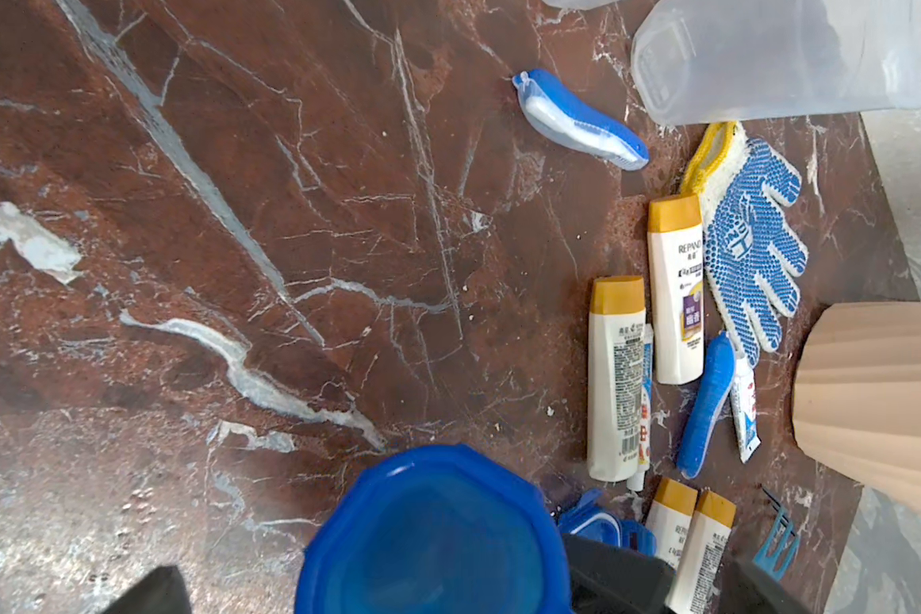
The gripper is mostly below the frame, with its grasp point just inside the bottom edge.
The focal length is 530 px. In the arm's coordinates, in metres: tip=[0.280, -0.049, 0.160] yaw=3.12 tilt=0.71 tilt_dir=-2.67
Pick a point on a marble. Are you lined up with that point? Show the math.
Marble: pixel (145, 230)
Spot straight below the gripper: (224, 379)
Gap right in the image ≈ -0.023 m
Gap up in the image ≈ 0.056 m
Image right, in the arm's axes = (cos(yaw), sin(yaw)) = (cos(3.12), sin(3.12)) = (-1.000, 0.022)
Image up, in the arm's axes = (-sin(yaw), cos(yaw)) = (-0.022, -1.000)
Move = gap right × image right + gap up × image up = -0.023 × (-1.000, 0.022) + 0.056 × (-0.022, -1.000) = (0.022, -0.057) m
Goal = tip + move = (0.280, -0.049) + (0.022, -0.057) = (0.302, -0.106) m
Length of the move = √(0.022² + (-0.057)²) = 0.061 m
Lined up (within 0.02 m)? 0.061 ≥ 0.02, so no
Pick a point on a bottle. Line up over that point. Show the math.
Bottle: pixel (615, 323)
Spot straight below the gripper: (224, 379)
Gap right in the image ≈ 0.214 m
Gap up in the image ≈ -0.003 m
Image right, in the arm's axes = (cos(yaw), sin(yaw)) = (cos(3.12), sin(3.12)) = (-1.000, 0.022)
Image up, in the arm's axes = (-sin(yaw), cos(yaw)) = (-0.022, -1.000)
Move = gap right × image right + gap up × image up = 0.214 × (-1.000, 0.022) + (-0.003) × (-0.022, -1.000) = (-0.214, 0.008) m
Goal = tip + move = (0.280, -0.049) + (-0.214, 0.008) = (0.066, -0.041) m
Length of the move = √((-0.214)² + 0.008²) = 0.214 m
Lined up to begin with (within 0.02 m)? 0.214 ≥ 0.02, so no
